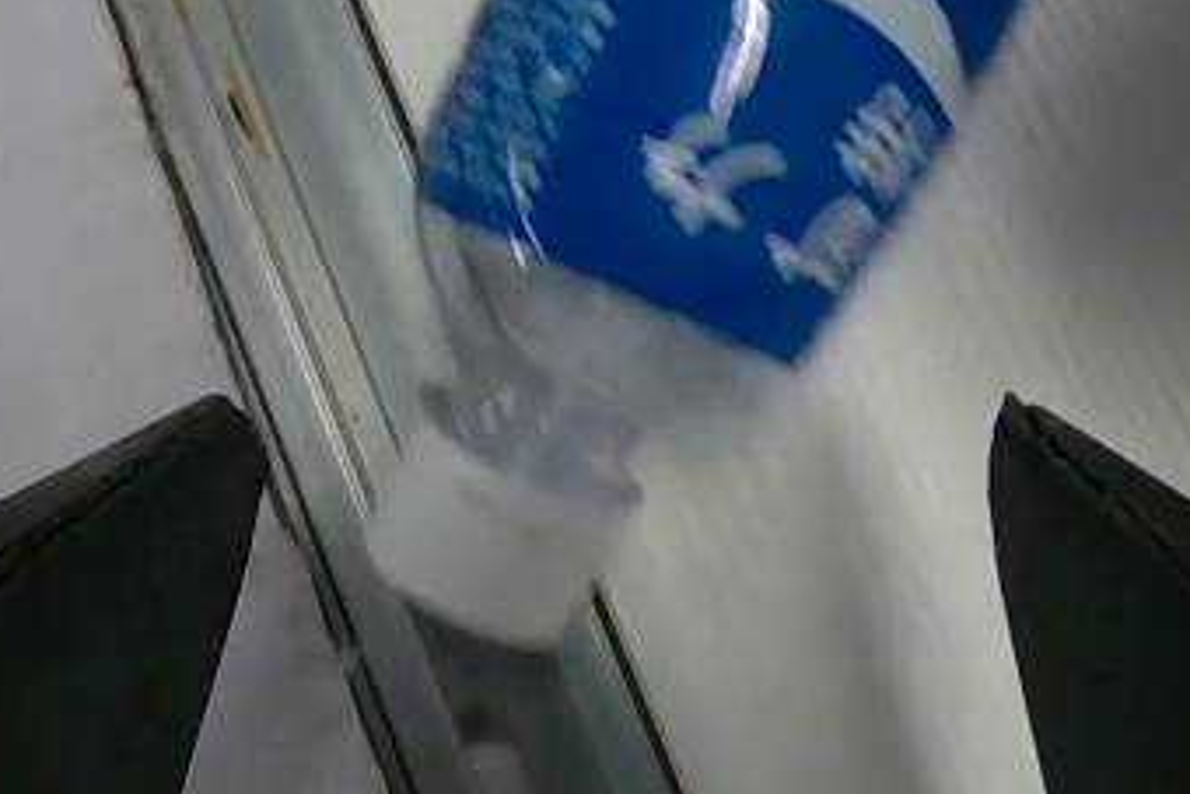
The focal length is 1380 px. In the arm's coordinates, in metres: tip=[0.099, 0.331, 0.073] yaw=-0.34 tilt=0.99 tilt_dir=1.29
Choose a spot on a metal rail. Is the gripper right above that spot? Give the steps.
Metal rail: pixel (218, 92)
Spot straight below the gripper: (674, 436)
Offset right in the picture ≈ -0.074 m
Offset up in the picture ≈ 0.054 m
Picture right, in the arm's axes = (cos(yaw), sin(yaw)) = (cos(-0.34), sin(-0.34)) = (0.943, -0.333)
Picture up, in the arm's axes = (-sin(yaw), cos(yaw)) = (0.333, 0.943)
Move = offset right * picture right + offset up * picture up = -0.074 * (0.943, -0.333) + 0.054 * (0.333, 0.943) = (-0.052, 0.076) m
Target = tip + move = (0.099, 0.331) + (-0.052, 0.076) = (0.047, 0.407) m
Length of the move = sqrt((-0.052)^2 + 0.076^2) = 0.092 m
Lined up (within 0.02 m)? 0.092 >= 0.02, so no
